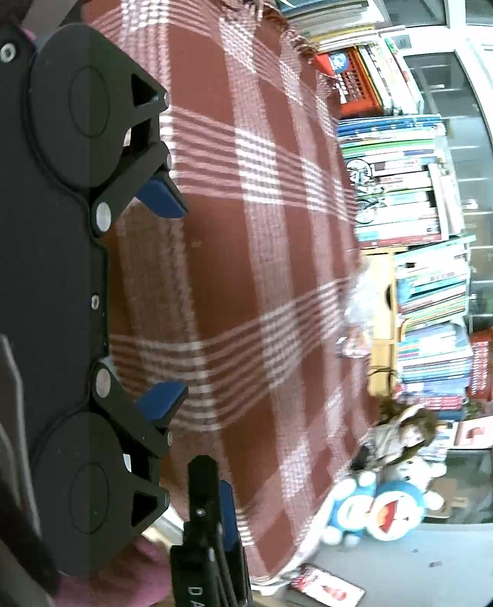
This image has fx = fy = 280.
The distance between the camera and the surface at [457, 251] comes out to 60.9 centimetres.
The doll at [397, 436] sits 63.3 centimetres from the camera.
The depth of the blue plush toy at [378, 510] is 47.1 centimetres.
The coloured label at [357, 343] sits 46.7 centimetres from the camera.
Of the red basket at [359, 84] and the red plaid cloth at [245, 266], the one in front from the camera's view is the red plaid cloth.
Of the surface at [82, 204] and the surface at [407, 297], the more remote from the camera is the surface at [407, 297].
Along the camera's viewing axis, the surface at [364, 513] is 48.6 centimetres out.
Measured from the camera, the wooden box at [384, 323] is 71.3 centimetres away.
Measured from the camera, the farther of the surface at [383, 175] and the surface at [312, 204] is the surface at [383, 175].
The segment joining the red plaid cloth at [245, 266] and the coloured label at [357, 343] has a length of 28.8 centimetres.
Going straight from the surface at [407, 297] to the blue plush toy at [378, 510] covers 55.4 centimetres.
